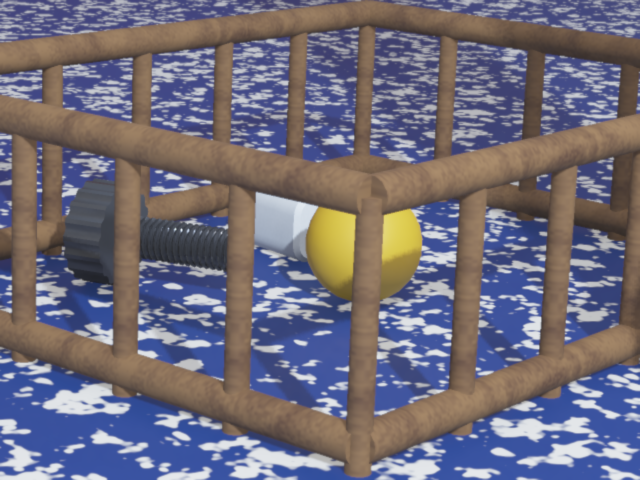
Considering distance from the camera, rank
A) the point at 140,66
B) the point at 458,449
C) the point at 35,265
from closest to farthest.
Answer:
the point at 458,449, the point at 35,265, the point at 140,66

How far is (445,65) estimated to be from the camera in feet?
2.796

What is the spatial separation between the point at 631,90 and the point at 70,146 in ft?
0.962

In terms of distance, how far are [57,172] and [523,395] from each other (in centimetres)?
23.7

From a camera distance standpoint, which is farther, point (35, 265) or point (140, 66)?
point (140, 66)

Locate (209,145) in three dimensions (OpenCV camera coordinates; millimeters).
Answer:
(-32, -27, 551)

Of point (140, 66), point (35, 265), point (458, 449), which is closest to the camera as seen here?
point (458, 449)

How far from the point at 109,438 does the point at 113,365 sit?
3.7cm

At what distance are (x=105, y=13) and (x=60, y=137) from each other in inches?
33.27

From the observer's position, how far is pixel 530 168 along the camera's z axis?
1.863ft

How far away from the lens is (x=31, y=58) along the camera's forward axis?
2.360 feet

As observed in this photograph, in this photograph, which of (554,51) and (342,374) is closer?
(342,374)

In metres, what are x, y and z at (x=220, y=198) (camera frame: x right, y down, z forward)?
(-0.042, -0.018, 0.817)

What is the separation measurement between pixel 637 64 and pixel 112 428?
32.0 cm

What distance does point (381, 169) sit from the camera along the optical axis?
0.883 m

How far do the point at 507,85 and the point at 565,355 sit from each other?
58.7 cm

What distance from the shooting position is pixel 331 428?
0.537m

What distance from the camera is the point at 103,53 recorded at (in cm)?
74.8

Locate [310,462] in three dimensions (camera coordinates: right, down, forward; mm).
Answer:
(-3, 63, 545)

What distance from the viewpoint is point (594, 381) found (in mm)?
626

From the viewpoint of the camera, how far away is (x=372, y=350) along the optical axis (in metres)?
0.527

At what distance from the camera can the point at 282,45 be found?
130.1cm
